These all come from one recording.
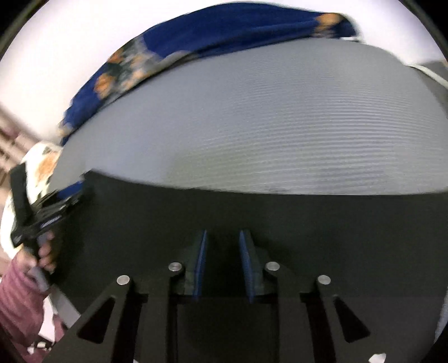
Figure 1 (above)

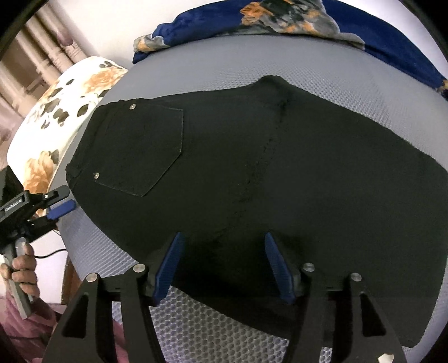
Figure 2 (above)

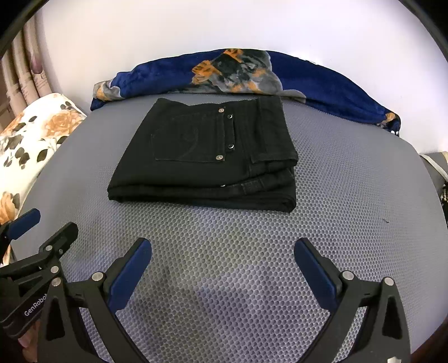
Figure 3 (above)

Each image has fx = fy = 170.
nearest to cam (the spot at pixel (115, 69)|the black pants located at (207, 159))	The black pants located at (207, 159)
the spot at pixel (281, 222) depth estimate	7.8 in
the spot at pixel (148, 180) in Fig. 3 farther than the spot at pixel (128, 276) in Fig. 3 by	5.0 in
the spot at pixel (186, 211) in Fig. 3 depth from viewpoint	8.4 in
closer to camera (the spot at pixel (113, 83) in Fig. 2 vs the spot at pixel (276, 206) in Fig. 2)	The spot at pixel (276, 206) in Fig. 2
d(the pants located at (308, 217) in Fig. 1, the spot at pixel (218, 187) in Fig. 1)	3.2 in
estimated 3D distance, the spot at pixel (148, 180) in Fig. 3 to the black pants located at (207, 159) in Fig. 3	3.2 in
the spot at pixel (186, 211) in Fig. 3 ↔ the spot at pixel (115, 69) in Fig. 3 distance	25.4 in
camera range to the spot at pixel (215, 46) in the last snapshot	14.4 in
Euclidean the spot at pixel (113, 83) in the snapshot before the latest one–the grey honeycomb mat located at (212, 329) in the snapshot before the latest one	27.4 in
